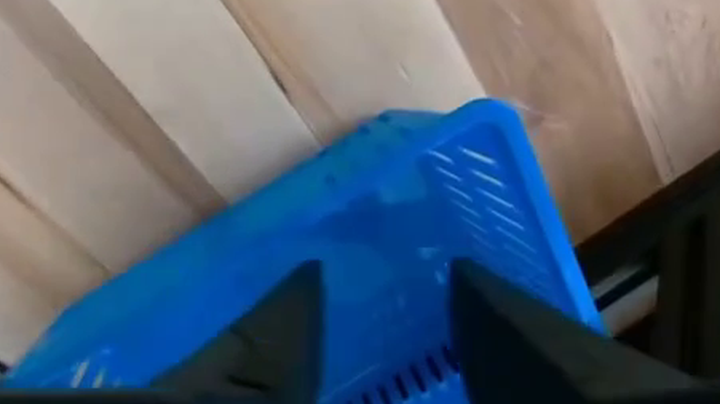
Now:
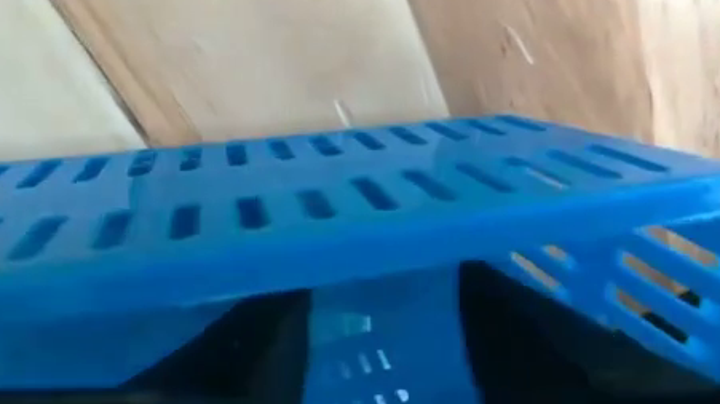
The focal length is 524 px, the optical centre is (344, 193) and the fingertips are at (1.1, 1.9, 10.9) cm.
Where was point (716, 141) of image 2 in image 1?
[667, 62]
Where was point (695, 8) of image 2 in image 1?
out of view
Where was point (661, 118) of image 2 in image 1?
[620, 52]
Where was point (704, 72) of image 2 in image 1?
[646, 14]
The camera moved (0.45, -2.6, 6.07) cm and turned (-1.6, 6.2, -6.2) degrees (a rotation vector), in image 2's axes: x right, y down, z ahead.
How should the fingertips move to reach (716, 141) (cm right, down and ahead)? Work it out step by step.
Match in image 1: (667, 62)
Lens distortion: small
Without the rotation = (667, 62) rotated by (1.6, -6.2, 6.2) degrees = (607, 85)
Disparity in x = 607 - 716 = -109 px
Pixels from centre = 607 - 344 = 263 px
Depth = (focal length * move right - pixels from centre * move ahead) / disparity = (524 * 0.45 - 263 * 6.07) / (-109) = (235.8 - 1596.41) / (-109) = -1360.61 / (-109) = 12.5 cm
Right of the camera = (x - centre x) * depth / focal length = (716 - 344) * 12.5 / 524 = 8.9 cm
Down from the camera = (y - centre y) * depth / focal length = (141 - 193) * 12.5 / 524 = -1.2 cm
Offset = (right, down, depth) - fingertips = (8.9, -1.2, 12.5) - (1.1, 1.9, 10.9) = (7.8, -3.1, 1.6) cm
Between the fingers? no
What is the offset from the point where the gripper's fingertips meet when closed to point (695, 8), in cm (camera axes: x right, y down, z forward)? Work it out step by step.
Match in image 1: out of view, so can't triangulate
Depth by eye ≈ 10.9 cm
Right of the camera = (x - centre x) * depth / focal length = (695 - 344) * 10.9 / 524 = 7.3 cm
Down from the camera = (y - centre y) * depth / focal length = (8 - 193) * 10.9 / 524 = -3.8 cm
Offset = (right, down, depth) - fingertips = (7.3, -3.8, 10.9) - (1.1, 1.9, 10.9) = (6.2, -5.7, 0.0) cm
Between the fingers? no
